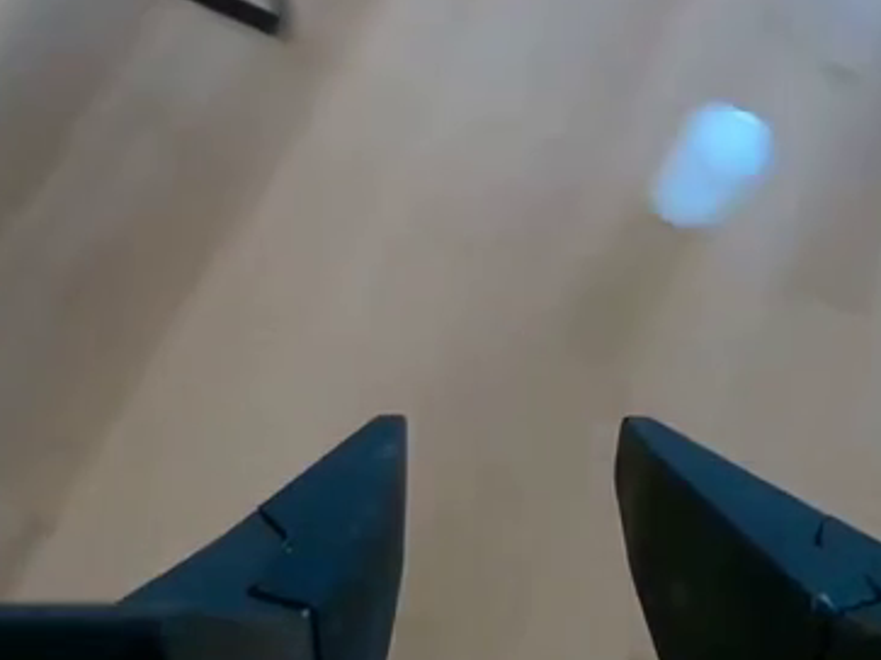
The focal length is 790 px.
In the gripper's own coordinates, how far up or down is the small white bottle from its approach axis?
up 0.7 cm
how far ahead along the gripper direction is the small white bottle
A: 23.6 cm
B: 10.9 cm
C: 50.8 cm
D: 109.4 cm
A
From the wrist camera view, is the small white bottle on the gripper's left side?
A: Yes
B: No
B
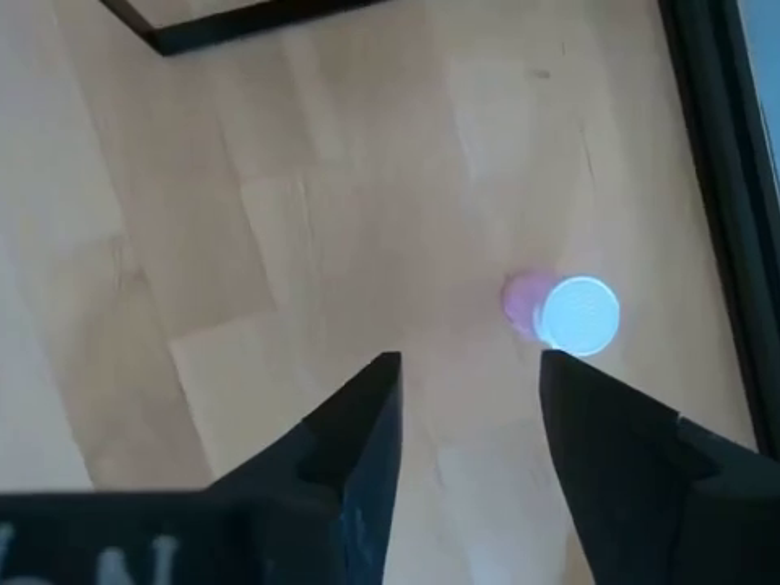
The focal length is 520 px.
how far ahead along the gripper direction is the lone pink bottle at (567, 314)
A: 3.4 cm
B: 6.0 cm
B
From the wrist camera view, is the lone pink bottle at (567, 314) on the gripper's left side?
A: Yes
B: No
B
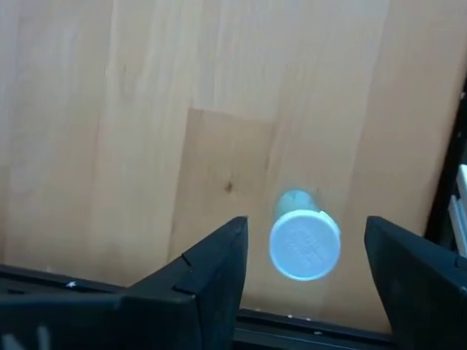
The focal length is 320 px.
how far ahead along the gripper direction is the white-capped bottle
0.9 cm
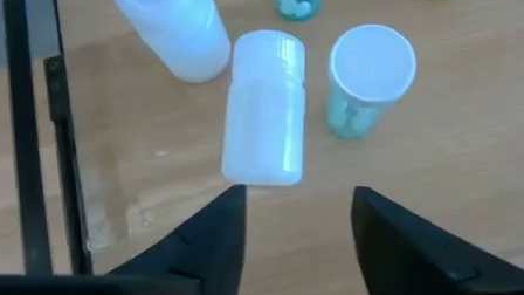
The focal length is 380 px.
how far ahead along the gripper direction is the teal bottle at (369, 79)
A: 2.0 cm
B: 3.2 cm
A
